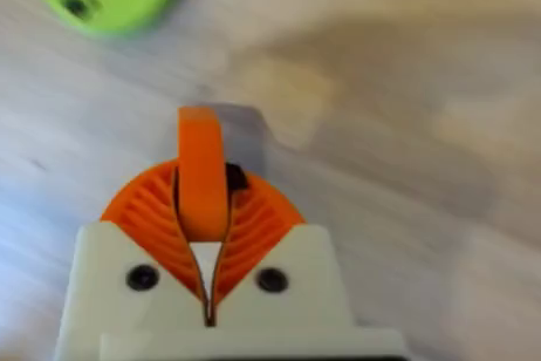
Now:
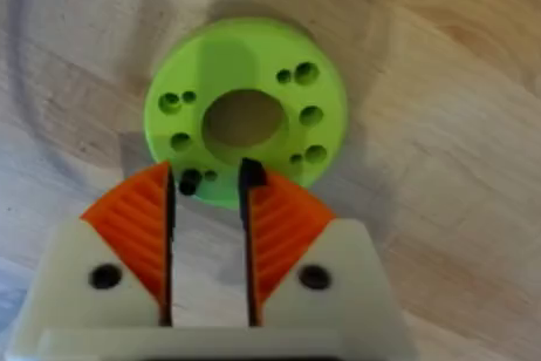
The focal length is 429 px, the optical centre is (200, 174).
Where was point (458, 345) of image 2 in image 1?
[407, 223]
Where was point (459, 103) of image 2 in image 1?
out of view
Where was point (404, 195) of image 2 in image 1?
[276, 38]
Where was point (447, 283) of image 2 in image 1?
[358, 135]
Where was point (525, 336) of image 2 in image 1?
[481, 202]
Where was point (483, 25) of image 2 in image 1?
out of view
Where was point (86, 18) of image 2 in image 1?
out of view
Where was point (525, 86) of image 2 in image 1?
out of view
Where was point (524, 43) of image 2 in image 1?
out of view
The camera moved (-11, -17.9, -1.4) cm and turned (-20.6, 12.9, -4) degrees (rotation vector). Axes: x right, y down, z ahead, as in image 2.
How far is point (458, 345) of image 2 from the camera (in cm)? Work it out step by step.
Match in image 1: (407, 223)
Lens distortion: small
Corrected for the turn = (407, 223) rotated by (20.6, -12.9, 4) degrees = (301, 79)
Shift in y = 79 - 345 = -266 px
Pixels from centre = 79 - 174 = -95 px
Depth = (focal length * move down - pixels from centre * move ahead) / shift = (429 * (-17.9) - (-95) * (-1.4)) / (-266) = (-7679.1 - 133) / (-266) = -7812.1 / (-266) = 29.4 cm
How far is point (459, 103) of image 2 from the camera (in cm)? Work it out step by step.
Match in image 1: out of view, so can't triangulate
Estimated depth: about 20.5 cm
